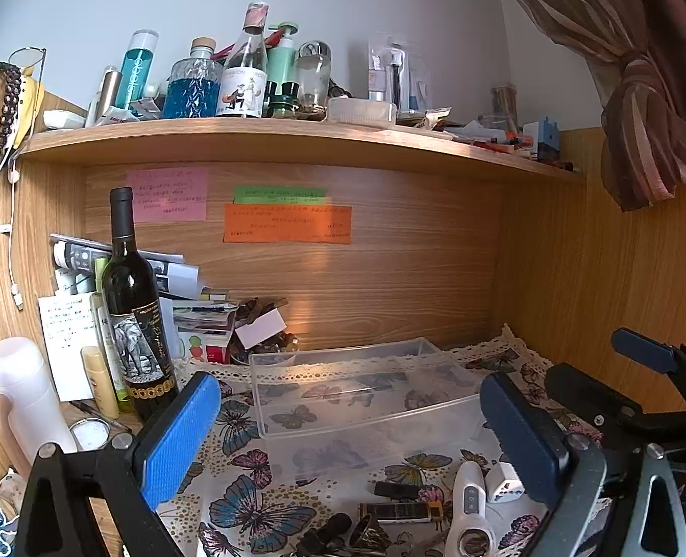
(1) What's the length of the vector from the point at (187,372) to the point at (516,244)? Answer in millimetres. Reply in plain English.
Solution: The point at (187,372) and the point at (516,244) sit about 591 mm from each other.
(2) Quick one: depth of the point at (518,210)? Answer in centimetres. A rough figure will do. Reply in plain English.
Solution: The point at (518,210) has a depth from the camera of 52 cm.
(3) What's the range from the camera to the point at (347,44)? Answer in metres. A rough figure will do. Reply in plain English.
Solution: The point at (347,44) has a depth from the camera of 0.45 m.
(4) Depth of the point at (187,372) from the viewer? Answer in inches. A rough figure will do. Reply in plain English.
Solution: The point at (187,372) is at a depth of 15 in.
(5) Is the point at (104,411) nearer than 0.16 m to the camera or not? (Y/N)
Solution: N
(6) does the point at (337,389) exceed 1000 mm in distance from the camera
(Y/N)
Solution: N
